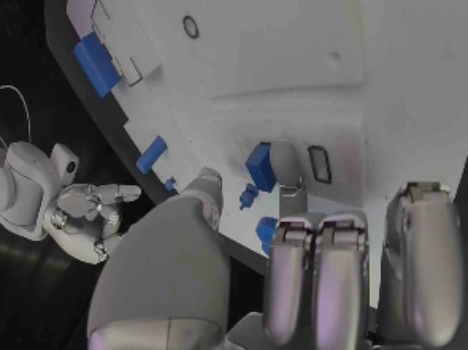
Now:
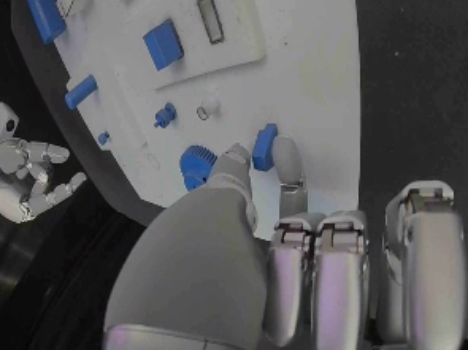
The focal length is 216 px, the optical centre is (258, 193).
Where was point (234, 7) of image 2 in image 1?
[343, 161]
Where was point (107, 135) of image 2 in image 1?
[173, 180]
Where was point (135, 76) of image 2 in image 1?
[215, 155]
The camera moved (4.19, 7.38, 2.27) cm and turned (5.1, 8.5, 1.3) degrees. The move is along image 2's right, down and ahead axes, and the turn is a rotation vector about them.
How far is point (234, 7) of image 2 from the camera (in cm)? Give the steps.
Same point in image 1: (343, 161)
Lens distortion: too large to triangulate
Depth by eye ≈ 9.7 cm
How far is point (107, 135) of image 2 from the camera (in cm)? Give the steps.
Same point in image 1: (173, 180)
Lens distortion: too large to triangulate
Depth by eye ≈ 23.9 cm
